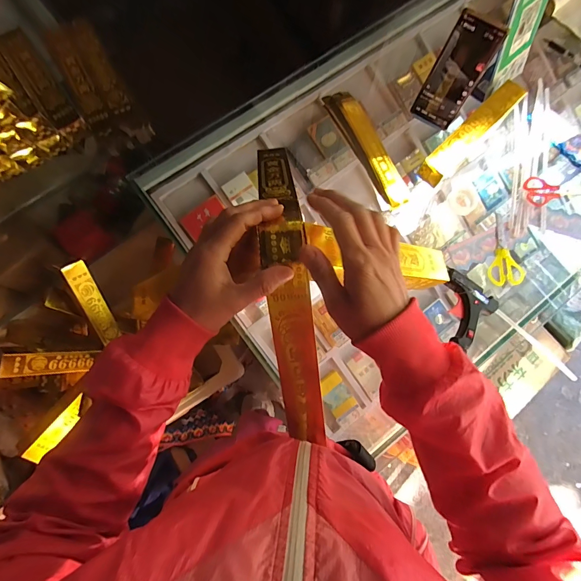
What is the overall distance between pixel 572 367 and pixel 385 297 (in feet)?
4.604

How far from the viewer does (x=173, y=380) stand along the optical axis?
1.029 ft

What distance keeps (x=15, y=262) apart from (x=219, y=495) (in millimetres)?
711

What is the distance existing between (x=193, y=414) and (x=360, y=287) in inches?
38.09

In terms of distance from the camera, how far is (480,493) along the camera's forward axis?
0.892ft

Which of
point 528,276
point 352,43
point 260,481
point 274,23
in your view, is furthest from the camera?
point 274,23

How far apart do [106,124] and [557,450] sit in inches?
63.98

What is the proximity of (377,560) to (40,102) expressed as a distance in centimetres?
74.6

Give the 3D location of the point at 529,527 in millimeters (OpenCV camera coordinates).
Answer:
(185, 184, 265)

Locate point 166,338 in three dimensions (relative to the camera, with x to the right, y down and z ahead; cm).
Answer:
(-11.0, 4.2, 30.5)

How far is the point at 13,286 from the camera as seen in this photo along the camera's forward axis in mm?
723

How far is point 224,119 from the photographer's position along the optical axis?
2.039 feet

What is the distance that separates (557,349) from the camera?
749mm

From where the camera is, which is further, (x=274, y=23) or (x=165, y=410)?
(x=274, y=23)

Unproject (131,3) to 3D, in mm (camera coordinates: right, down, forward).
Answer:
(-790, -1426, 1704)

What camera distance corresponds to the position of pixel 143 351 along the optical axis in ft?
0.988

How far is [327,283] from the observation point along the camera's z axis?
0.288 meters

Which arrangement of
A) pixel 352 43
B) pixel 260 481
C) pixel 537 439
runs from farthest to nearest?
pixel 537 439 → pixel 352 43 → pixel 260 481

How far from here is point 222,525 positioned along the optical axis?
219mm

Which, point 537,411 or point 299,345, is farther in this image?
point 537,411

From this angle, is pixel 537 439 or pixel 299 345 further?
pixel 537 439

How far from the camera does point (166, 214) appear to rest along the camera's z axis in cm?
60.5

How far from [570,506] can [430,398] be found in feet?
4.552
